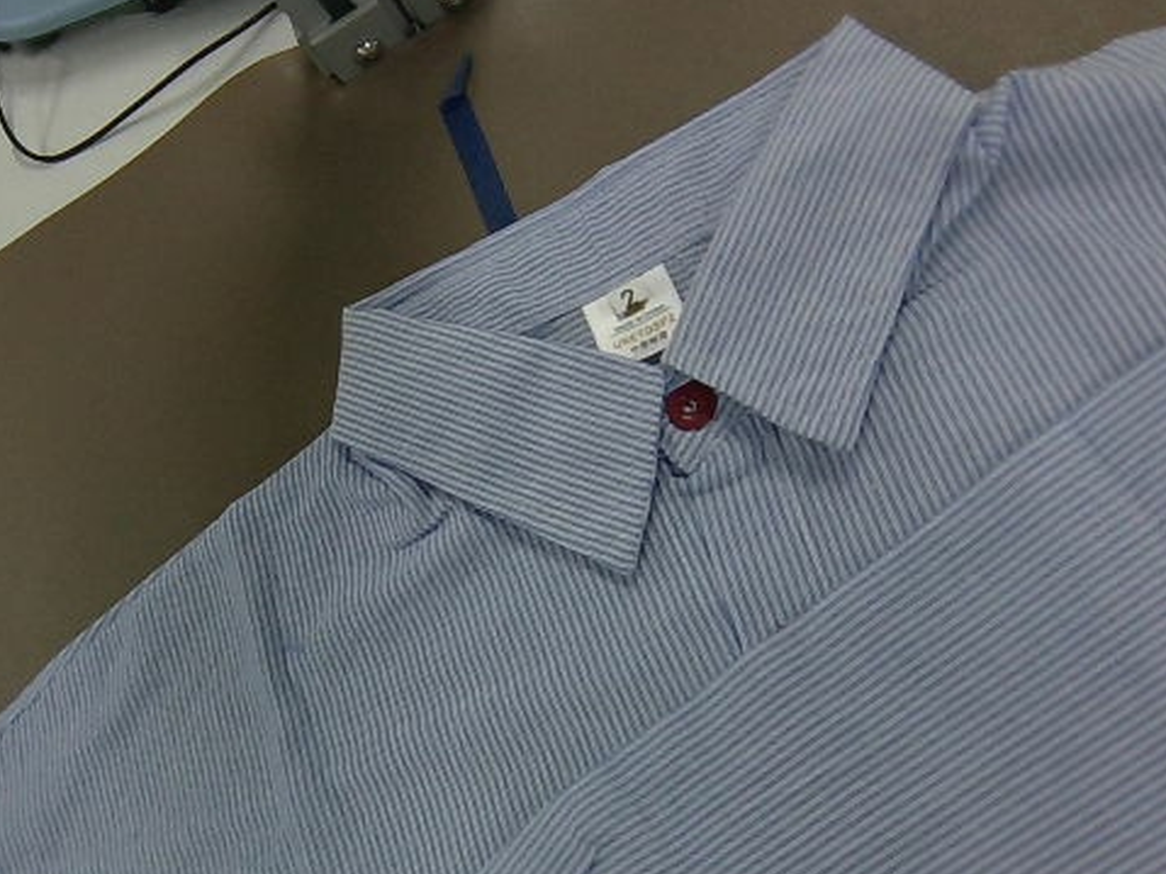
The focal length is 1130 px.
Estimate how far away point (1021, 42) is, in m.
0.294
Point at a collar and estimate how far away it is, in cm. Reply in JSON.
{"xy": [797, 191], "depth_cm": 29.3}
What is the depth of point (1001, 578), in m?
0.264
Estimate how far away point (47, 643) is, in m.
0.392
